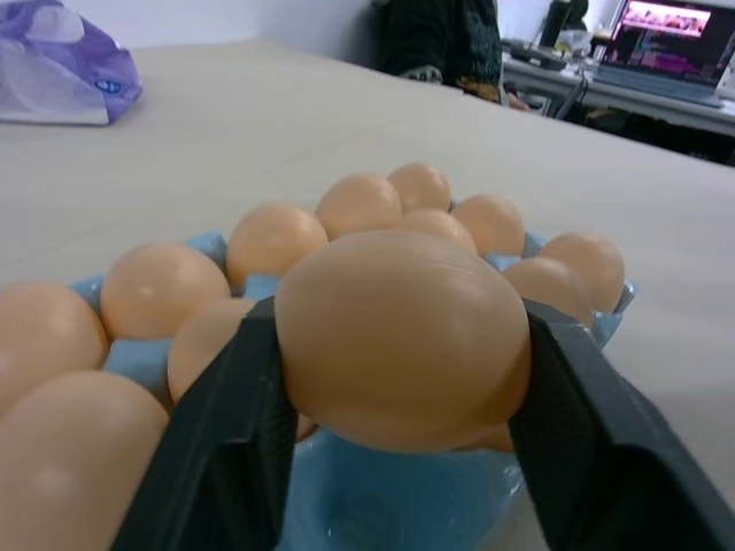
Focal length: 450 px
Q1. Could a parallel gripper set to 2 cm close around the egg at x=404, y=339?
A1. No.

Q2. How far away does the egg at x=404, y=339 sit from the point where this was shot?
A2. 71 mm.

